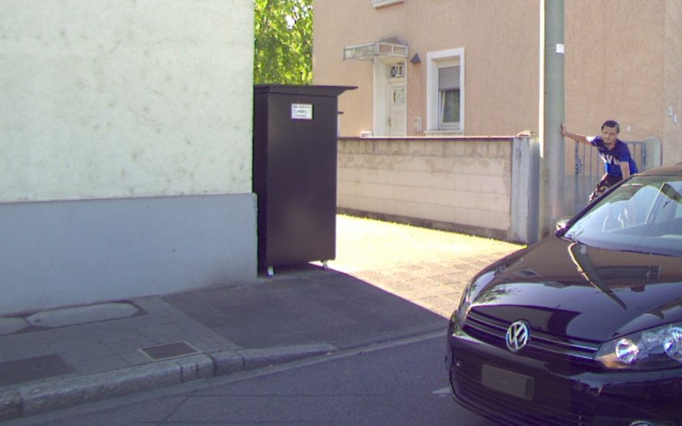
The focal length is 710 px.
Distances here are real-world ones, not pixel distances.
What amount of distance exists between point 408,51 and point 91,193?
1177cm

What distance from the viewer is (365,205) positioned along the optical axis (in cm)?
1305

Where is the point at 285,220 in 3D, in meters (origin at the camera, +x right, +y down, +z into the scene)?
(-0.57, 0.07, 7.66)

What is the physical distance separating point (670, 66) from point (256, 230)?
8008 mm

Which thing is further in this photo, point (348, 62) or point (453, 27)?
point (348, 62)

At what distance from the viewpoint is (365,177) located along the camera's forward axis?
13005mm

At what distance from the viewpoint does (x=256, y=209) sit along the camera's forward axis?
7381 mm

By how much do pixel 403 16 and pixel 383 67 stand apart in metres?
1.57

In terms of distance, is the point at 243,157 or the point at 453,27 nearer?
the point at 243,157

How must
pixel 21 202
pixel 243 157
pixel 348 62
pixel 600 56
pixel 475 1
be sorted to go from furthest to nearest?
pixel 348 62, pixel 475 1, pixel 600 56, pixel 243 157, pixel 21 202

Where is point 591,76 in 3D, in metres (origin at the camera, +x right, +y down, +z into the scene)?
(4.68, -2.43, 12.65)

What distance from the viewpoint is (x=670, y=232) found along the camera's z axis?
5085 mm

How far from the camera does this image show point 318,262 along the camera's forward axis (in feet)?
27.5

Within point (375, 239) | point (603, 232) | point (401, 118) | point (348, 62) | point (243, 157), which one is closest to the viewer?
point (603, 232)

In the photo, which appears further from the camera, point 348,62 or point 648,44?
point 348,62

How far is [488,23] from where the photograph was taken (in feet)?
48.5

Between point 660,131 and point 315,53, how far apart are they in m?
11.7

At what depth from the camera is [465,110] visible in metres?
15.6

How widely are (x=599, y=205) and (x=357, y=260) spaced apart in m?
4.12

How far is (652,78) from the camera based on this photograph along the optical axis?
11.6 meters

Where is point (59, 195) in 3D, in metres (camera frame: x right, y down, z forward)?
(-2.39, -0.15, 6.46)

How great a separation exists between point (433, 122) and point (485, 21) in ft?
9.13

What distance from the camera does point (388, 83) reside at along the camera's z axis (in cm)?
1838
